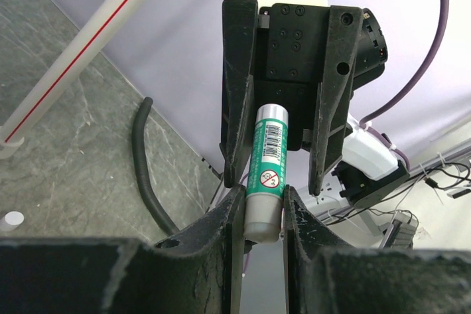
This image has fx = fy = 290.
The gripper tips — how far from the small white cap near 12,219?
41.5 centimeters
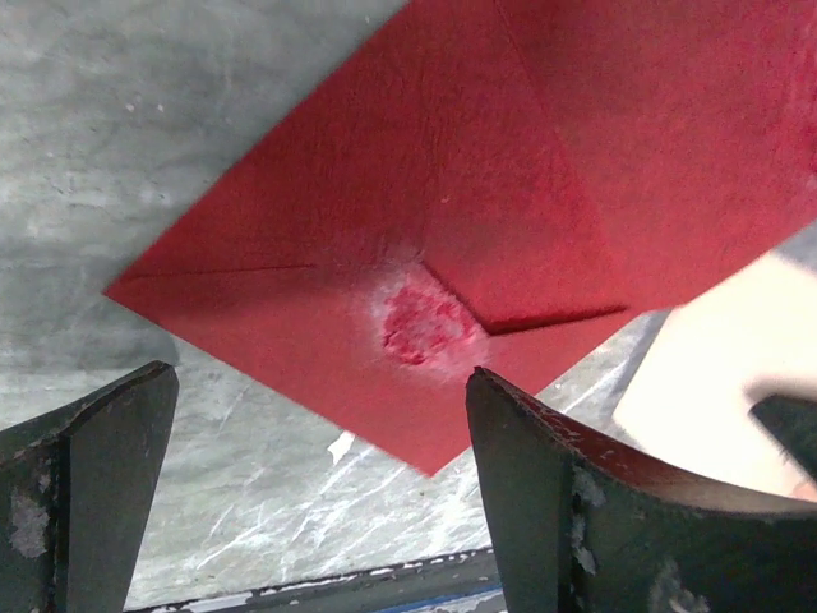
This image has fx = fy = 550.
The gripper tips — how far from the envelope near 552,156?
8.7 centimeters
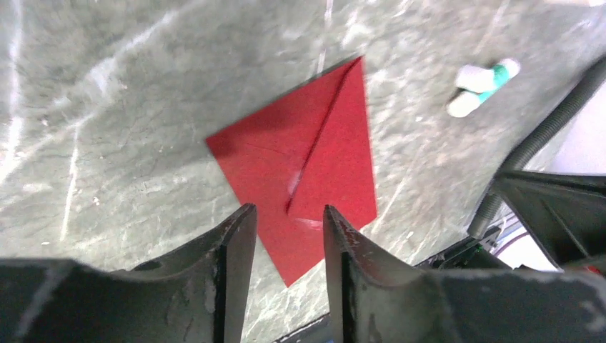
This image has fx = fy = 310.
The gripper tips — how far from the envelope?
6.1 centimeters
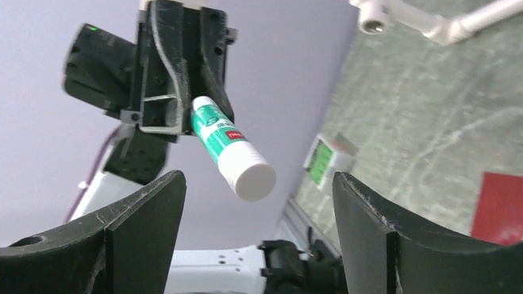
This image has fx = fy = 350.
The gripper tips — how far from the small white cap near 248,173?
0.7 centimeters
